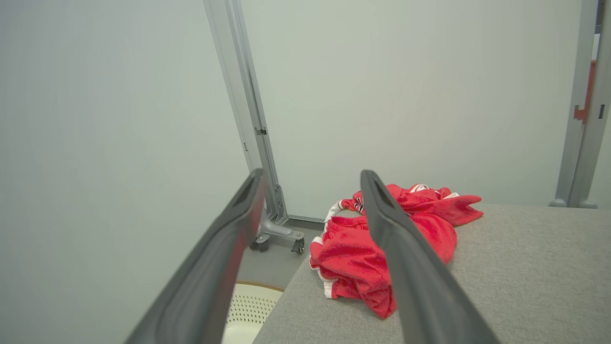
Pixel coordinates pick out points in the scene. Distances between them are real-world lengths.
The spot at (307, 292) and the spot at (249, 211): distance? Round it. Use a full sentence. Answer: Between the spot at (307, 292) and the spot at (249, 211), the distance is 31 cm.
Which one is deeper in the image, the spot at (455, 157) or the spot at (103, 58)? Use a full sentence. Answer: From the camera's viewpoint, the farther of the spot at (103, 58) and the spot at (455, 157) is the spot at (455, 157).
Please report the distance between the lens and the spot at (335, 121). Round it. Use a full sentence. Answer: In camera coordinates, the spot at (335, 121) has a depth of 84 cm.
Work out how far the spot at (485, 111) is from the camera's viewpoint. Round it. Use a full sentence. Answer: From the lens, the spot at (485, 111) is about 63 cm away.
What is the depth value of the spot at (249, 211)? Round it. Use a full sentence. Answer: As far as I can tell, the spot at (249, 211) is 8 cm from the camera.
